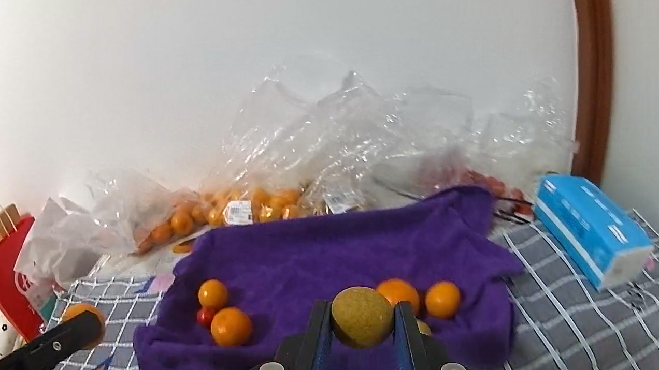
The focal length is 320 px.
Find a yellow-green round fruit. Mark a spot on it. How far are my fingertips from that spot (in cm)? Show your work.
Where the fingertips would meet: at (365, 317), depth ≈ 12.9 cm
Yellow-green round fruit: at (362, 315), depth ≈ 10.7 cm
Ahead = object depth − fingertip depth = 10.7 − 12.9 = -2.2 cm
Right of the fingertips ≈ -0.1 cm
Down from the fingertips ≈ -0.7 cm
Total distance = √(ahead² + right² + down²) = √((-2.2)² + (-0.1)² + (-0.7)²) = 2.3 cm
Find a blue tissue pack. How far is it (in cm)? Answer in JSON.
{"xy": [592, 234], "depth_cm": 27.4}
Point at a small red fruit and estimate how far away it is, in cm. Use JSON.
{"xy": [205, 315], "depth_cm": 29.2}
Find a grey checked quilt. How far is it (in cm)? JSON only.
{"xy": [615, 343], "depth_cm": 21.0}
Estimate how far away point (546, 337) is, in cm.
23.8
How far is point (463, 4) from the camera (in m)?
0.407
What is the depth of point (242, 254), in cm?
39.4
